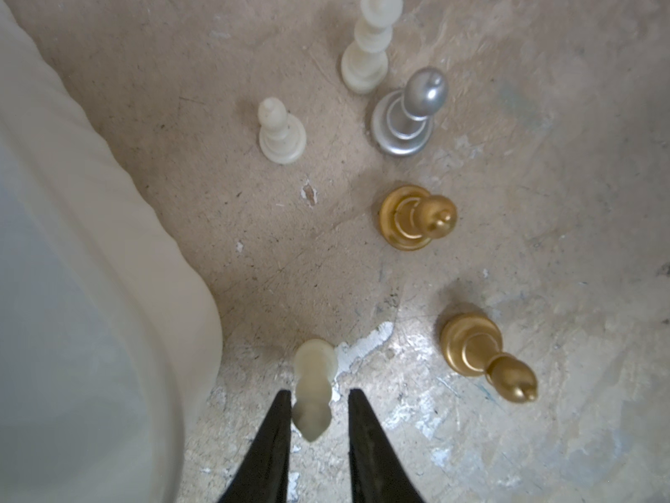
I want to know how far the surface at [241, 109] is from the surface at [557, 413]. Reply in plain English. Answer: About 7.6 inches apart.
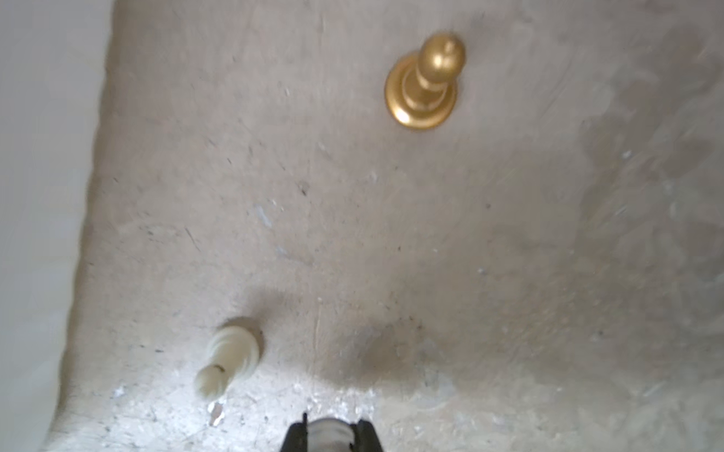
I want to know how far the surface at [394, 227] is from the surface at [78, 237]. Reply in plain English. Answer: About 4.5 inches apart.
